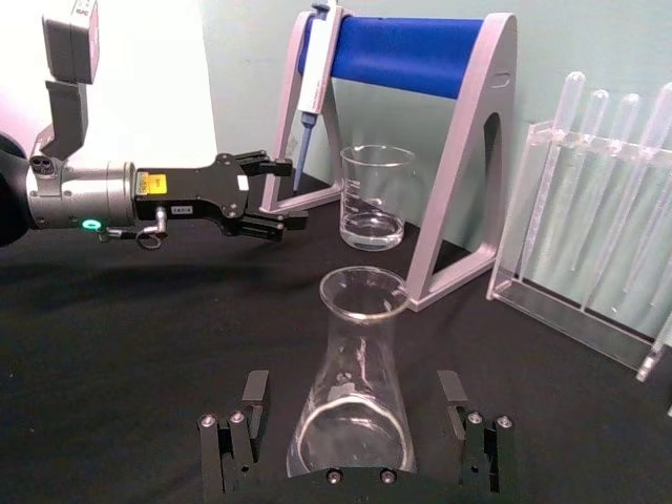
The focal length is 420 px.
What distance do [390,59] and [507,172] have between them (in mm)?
173

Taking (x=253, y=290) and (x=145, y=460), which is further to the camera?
(x=253, y=290)

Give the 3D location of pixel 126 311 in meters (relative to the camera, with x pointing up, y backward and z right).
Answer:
(-0.060, -0.415, -0.209)

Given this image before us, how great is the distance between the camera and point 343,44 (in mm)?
478

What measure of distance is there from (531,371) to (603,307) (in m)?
0.139

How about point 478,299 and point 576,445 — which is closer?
point 576,445

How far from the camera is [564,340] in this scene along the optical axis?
0.392 metres

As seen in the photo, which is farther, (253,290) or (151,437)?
(253,290)

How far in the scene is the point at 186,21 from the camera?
3.096 feet

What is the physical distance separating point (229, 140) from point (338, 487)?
103.9cm

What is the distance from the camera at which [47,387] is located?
327 millimetres

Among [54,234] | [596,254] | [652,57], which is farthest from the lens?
[54,234]

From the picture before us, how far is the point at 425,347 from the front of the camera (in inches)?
14.96

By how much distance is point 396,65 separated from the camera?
426 mm

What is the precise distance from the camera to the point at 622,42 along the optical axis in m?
0.354

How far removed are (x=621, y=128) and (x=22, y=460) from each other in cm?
50.3

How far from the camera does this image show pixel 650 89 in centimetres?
34.9

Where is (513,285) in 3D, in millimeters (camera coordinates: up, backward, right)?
(-37, -461, 202)

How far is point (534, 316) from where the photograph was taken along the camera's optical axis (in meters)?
0.419

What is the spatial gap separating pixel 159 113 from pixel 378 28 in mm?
737

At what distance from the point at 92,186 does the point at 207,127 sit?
817 millimetres

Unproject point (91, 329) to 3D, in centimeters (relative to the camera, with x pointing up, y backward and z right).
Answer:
(-7.3, -39.0, -23.0)

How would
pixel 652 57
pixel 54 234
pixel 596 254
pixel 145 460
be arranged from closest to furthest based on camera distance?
pixel 145 460 < pixel 652 57 < pixel 596 254 < pixel 54 234
